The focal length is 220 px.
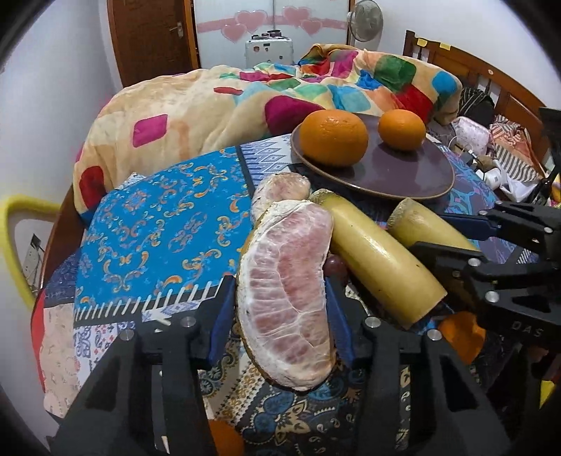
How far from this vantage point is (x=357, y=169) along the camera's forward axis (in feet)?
0.674

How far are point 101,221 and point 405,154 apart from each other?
378 millimetres

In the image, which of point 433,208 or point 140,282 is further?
point 433,208

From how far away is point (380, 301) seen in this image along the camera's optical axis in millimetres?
115

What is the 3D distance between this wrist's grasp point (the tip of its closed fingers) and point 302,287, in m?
0.024

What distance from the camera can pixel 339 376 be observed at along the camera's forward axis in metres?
0.098

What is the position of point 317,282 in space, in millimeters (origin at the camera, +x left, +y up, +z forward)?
(-19, -30, 112)

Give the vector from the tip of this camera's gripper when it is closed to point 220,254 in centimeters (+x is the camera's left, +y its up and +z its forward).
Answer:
(4.5, 1.4, 2.6)

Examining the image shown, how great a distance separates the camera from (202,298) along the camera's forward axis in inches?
5.26

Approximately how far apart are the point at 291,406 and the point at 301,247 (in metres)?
0.093

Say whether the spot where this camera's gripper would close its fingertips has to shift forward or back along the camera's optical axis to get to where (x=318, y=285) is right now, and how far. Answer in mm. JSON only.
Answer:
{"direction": "back", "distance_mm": 20}

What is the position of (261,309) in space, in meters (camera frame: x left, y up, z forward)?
(0.010, -0.042, 0.102)

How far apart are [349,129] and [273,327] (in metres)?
0.164

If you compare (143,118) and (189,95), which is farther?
(189,95)

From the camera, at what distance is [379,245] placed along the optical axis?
0.393ft

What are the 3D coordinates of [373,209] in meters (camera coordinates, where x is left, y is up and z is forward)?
(-0.081, 0.014, 0.177)

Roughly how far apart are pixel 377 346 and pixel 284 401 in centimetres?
6.9

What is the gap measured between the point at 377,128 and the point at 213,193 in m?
0.237

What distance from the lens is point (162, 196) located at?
0.202 metres

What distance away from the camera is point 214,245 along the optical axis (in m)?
0.162

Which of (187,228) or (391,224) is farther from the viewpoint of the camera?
(187,228)

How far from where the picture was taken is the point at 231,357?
10.7 cm

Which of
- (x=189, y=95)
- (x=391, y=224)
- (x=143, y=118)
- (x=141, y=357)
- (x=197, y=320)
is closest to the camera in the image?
(x=141, y=357)

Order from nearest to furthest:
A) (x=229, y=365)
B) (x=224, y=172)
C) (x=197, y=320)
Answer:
(x=197, y=320) → (x=229, y=365) → (x=224, y=172)

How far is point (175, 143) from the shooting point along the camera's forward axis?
38.0cm

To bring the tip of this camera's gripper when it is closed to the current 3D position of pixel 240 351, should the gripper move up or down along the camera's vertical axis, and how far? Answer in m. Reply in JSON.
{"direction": "down", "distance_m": 0.039}
